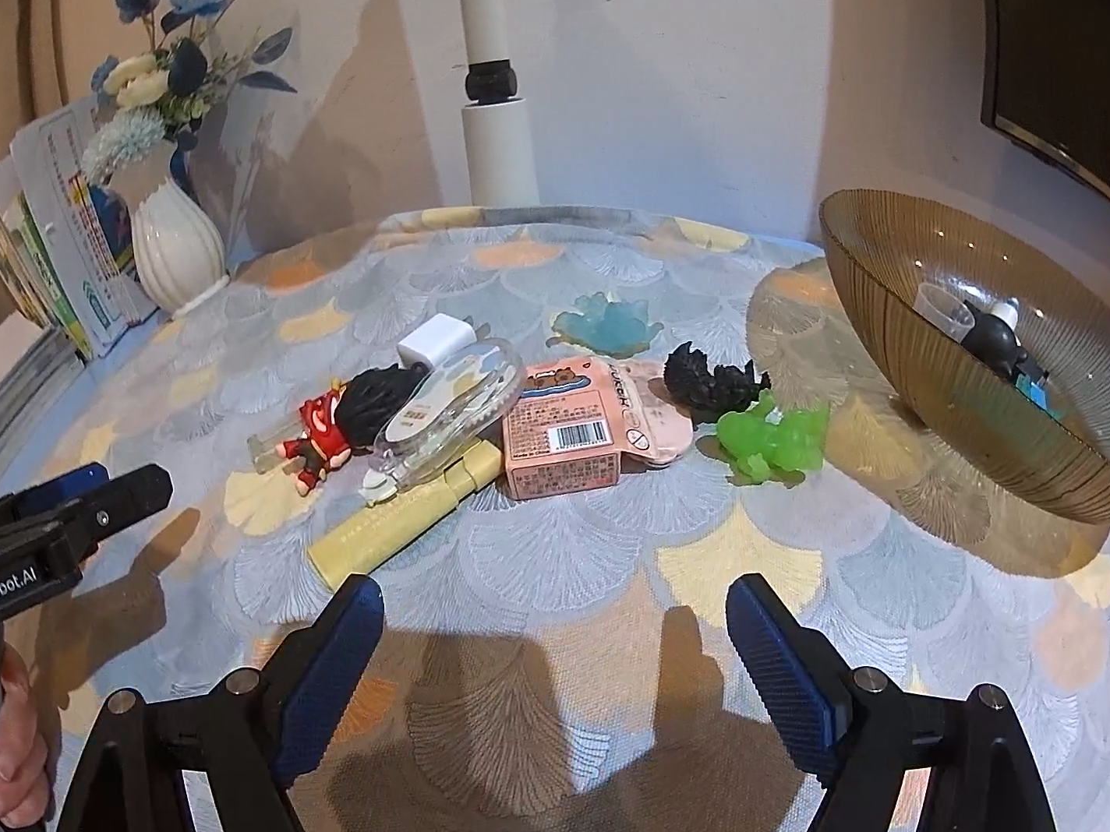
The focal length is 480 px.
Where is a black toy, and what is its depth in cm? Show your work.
Position in the image: (712, 379)
Edges: (662, 374), (756, 402)
Size in the image = √((756 - 662)² + (402 - 374)²) = 98 px
Real size ≈ 3.8 cm
Distance from the camera = focal length · real size / size in the image = 480 · 3.8 / 98 = 18.6 cm
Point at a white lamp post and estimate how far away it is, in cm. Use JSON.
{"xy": [495, 90], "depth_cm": 24.5}
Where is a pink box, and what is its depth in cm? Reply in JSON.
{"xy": [563, 437], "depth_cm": 16.6}
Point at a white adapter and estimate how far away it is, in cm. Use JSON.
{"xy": [436, 340], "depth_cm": 20.6}
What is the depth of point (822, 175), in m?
0.297
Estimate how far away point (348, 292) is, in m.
0.293
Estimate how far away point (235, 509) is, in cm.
17.6
